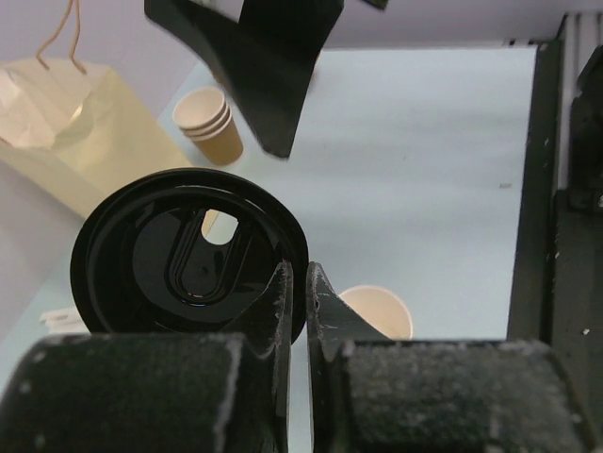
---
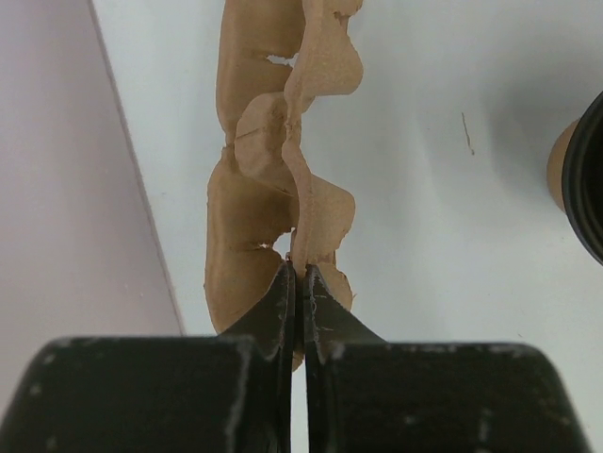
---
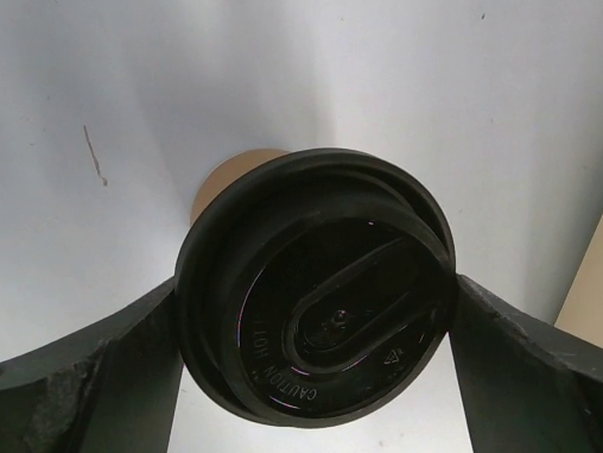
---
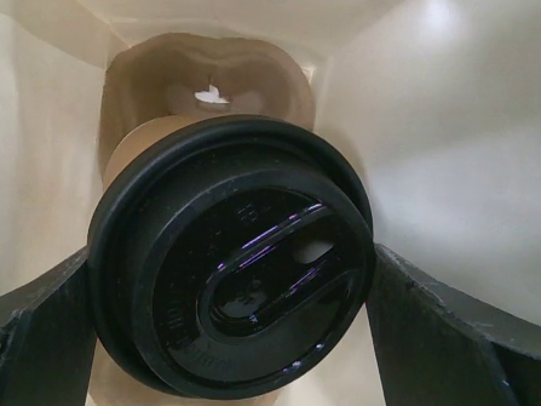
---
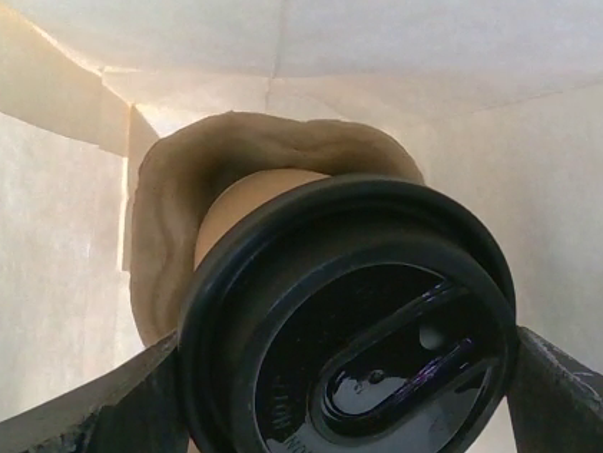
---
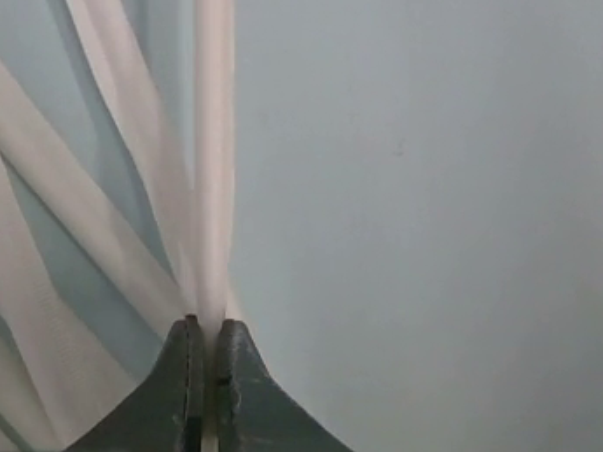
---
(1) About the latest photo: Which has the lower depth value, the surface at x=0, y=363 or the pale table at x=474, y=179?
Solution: surface at x=0, y=363
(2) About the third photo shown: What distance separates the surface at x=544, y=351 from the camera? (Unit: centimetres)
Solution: 8.3
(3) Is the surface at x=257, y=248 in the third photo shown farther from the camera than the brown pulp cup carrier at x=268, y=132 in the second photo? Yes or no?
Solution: No
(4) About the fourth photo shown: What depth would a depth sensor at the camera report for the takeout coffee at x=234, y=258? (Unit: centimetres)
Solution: 12.1
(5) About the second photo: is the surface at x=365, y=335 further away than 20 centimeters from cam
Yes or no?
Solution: No
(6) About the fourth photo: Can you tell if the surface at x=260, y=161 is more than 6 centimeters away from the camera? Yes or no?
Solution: Yes
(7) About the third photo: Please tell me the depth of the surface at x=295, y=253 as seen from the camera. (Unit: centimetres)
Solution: 11.7
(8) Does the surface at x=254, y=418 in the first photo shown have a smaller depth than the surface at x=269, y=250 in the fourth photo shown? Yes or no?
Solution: Yes
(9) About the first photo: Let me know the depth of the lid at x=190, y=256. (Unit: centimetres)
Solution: 15.3
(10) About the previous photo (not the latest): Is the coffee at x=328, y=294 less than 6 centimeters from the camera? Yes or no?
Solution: No
